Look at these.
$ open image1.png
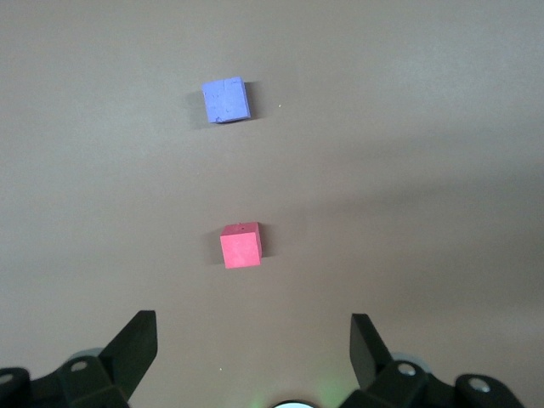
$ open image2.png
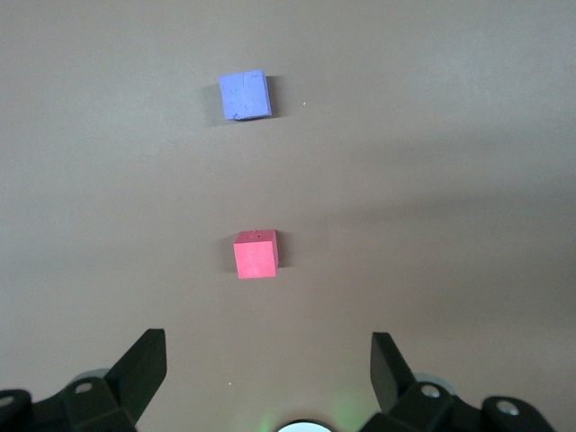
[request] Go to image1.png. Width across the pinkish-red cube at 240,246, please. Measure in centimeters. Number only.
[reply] 6.7
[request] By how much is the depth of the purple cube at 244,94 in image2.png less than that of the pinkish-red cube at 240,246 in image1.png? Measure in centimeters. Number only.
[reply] 7.5
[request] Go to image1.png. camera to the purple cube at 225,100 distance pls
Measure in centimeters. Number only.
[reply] 49.8
